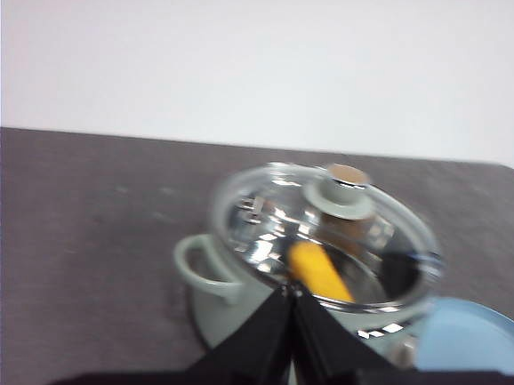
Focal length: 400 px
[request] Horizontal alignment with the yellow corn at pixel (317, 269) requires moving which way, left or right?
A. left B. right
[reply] B
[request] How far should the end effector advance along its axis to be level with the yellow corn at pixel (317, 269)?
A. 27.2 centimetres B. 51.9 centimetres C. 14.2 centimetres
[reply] A
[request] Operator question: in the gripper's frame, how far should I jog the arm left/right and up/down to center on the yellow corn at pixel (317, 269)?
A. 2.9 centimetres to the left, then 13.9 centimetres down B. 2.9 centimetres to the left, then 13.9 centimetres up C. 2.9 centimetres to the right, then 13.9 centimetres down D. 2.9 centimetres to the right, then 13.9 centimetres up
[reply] C
